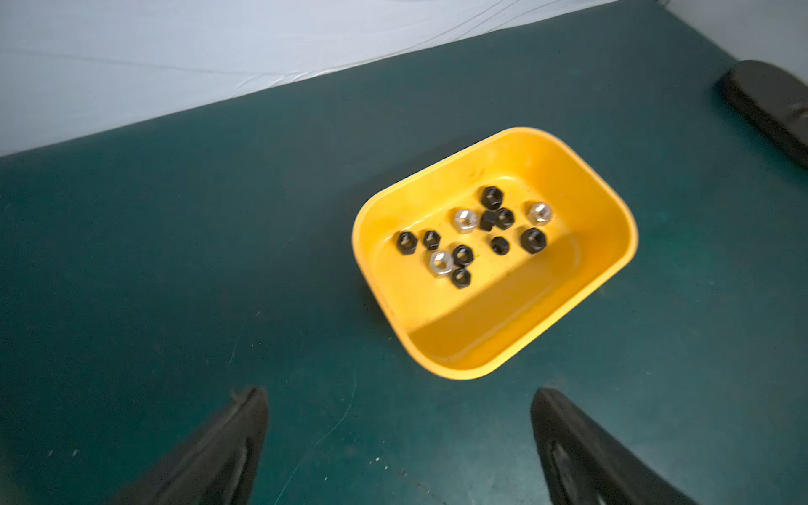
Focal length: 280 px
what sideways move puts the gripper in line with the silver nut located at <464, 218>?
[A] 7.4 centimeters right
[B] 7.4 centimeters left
[A]
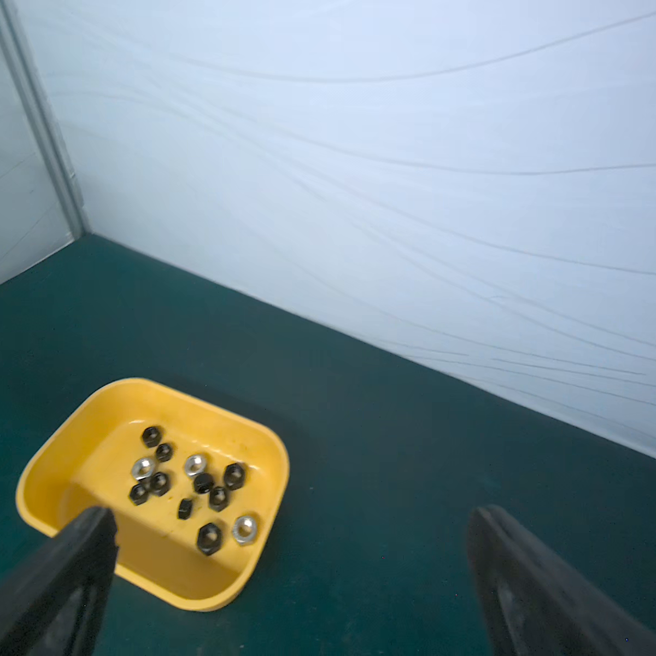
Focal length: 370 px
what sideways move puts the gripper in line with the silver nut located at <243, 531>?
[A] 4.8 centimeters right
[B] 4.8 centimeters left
[B]
